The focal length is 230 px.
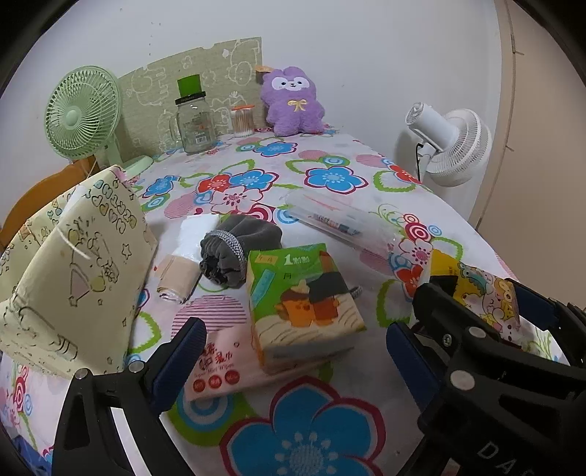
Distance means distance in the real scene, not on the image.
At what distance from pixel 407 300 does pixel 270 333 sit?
101 mm

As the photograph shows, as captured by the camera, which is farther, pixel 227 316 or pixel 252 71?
pixel 252 71

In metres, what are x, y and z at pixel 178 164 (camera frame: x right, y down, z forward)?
(-0.247, -0.194, 0.404)

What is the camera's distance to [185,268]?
165 millimetres

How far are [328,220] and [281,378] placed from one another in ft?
0.413

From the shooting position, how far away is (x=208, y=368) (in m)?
0.112

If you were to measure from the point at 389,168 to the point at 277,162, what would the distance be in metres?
0.178

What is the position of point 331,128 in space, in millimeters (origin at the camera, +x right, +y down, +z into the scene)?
(92, -325, 505)

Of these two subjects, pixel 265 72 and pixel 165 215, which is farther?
pixel 265 72

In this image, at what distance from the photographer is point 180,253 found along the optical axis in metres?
0.173

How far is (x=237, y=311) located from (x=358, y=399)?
3.77 inches

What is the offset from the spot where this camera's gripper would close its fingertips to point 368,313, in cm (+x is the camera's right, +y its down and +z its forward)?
(4.9, 0.3, 1.0)

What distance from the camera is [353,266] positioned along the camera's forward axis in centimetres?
17.2

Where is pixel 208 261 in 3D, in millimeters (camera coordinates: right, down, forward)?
(-61, 4, 149)

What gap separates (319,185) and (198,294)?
0.191 m

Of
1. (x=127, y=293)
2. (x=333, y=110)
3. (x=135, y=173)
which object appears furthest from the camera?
(x=333, y=110)

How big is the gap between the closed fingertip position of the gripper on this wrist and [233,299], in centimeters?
5.2

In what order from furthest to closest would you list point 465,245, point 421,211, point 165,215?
point 165,215 → point 421,211 → point 465,245

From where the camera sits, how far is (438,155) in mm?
549

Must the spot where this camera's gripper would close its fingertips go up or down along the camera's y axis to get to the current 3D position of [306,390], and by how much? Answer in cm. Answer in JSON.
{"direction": "down", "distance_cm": 3.9}

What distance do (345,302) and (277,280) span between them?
1.57 inches

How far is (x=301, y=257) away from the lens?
14.1 cm

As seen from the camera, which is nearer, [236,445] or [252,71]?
[236,445]

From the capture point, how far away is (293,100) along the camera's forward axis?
425mm

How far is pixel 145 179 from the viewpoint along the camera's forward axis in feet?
1.224

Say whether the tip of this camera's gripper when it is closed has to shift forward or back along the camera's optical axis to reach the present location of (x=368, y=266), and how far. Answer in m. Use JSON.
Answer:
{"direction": "forward", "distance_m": 0.040}

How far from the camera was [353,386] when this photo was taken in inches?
4.24
